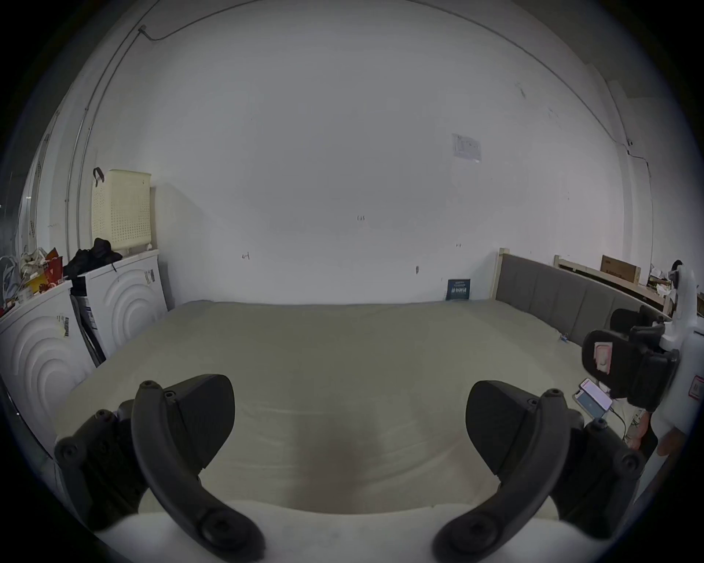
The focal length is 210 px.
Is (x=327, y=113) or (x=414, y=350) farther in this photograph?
(x=327, y=113)

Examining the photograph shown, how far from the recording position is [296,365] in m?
0.607

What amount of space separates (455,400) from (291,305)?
918 millimetres

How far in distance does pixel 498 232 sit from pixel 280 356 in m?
1.467

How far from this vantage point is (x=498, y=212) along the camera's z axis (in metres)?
1.130

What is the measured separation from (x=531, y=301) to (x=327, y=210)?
121.7 centimetres

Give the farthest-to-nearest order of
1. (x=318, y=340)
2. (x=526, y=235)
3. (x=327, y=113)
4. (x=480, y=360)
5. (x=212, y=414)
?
(x=526, y=235)
(x=327, y=113)
(x=318, y=340)
(x=480, y=360)
(x=212, y=414)

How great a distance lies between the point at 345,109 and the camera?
88.7 centimetres

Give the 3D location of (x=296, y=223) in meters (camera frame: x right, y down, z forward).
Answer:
(-0.296, -0.313, 1.048)

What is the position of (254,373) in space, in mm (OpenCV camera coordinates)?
(-296, 274, 544)

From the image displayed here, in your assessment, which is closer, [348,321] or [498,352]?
[498,352]

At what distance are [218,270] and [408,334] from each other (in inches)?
43.12

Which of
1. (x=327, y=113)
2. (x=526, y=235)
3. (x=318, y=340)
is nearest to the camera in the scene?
(x=318, y=340)

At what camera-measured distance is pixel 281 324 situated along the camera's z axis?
34.31 inches

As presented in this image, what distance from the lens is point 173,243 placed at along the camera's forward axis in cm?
98.9

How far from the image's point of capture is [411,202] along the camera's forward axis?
107.6cm

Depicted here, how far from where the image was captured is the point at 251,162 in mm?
926

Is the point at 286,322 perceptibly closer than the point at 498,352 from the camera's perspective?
No

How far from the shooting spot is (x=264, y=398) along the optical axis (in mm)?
454

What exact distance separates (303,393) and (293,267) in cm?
75.2

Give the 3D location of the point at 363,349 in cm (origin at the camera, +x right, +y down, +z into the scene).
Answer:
(3.7, 23.8, 70.8)

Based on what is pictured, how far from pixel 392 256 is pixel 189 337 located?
108.7 centimetres

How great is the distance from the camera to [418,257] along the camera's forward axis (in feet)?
3.821
